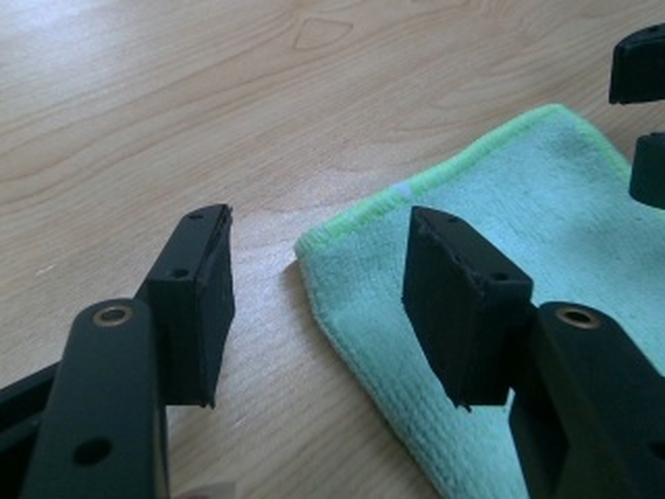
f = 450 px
Depth to the surface at [264, 42], please. I need it in millimetres. Just the number.
169

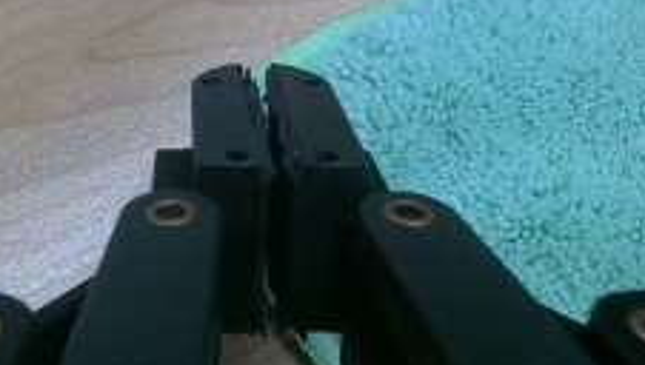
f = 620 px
Depth to the towel near [577, 86], please. I need it in millimetres. Just the number.
141

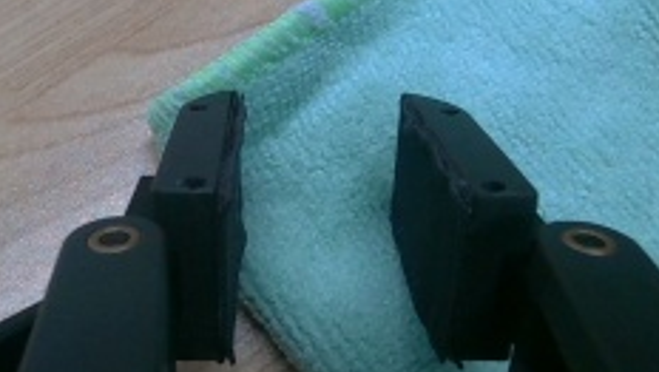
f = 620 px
Depth to the surface at [575, 171], please. I need it in millimetres. Just the number.
113

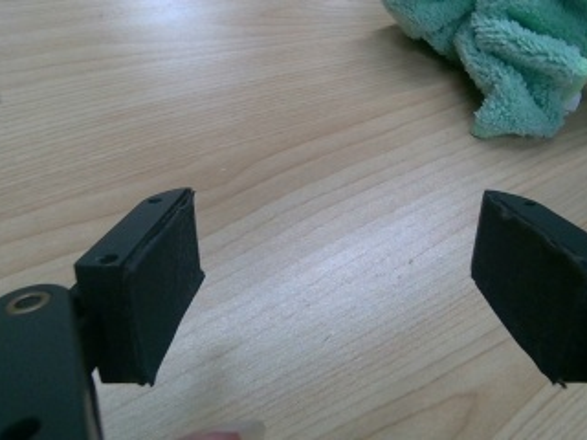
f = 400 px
Depth to the cloth near [529, 50], please. I need it in millimetres. Just the number.
186

